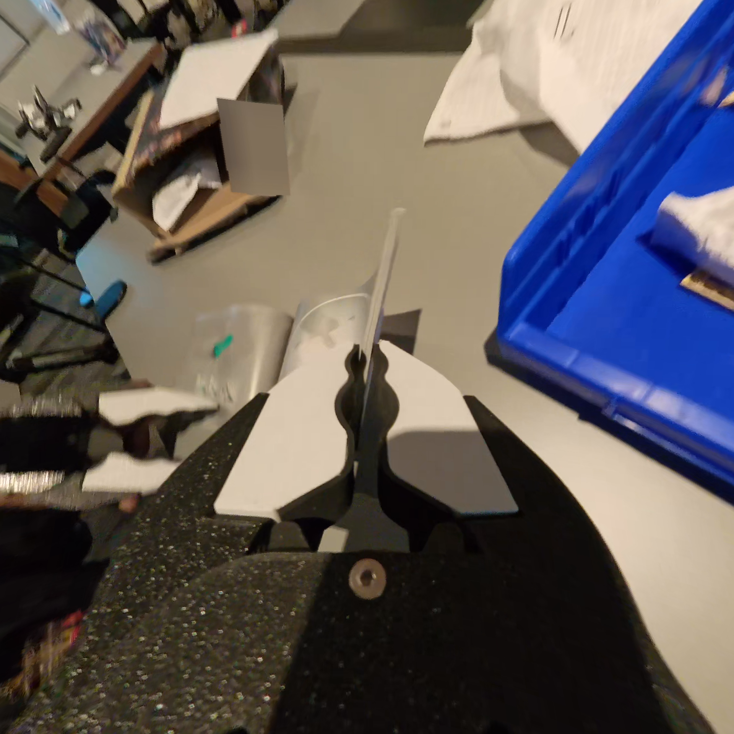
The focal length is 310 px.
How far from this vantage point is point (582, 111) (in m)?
0.23

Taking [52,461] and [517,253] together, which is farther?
[52,461]

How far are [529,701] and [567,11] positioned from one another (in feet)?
1.42

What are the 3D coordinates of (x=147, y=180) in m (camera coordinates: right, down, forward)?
(-0.366, -0.310, 0.512)

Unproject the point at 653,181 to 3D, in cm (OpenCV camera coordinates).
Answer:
(19.4, -12.6, 20.8)

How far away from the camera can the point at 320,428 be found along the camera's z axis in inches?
3.26

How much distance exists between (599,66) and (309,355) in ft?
1.05

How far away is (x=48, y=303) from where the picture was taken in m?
2.97

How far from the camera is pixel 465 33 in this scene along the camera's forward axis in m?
0.37

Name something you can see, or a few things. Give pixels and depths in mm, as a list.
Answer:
- instruction booklet (377, 302): 139 mm
- printed cardboard box (179, 159): 532 mm
- blue bin (619, 302): 203 mm

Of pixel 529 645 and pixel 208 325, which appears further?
pixel 208 325

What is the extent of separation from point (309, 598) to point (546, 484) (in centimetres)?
5.5

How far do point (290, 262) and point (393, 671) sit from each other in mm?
370

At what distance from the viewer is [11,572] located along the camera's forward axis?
318mm

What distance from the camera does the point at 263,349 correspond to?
0.28 metres

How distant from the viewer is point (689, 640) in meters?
0.14

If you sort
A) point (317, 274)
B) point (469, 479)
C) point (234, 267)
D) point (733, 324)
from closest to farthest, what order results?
point (469, 479), point (733, 324), point (317, 274), point (234, 267)

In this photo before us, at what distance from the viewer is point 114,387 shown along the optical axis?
275 millimetres
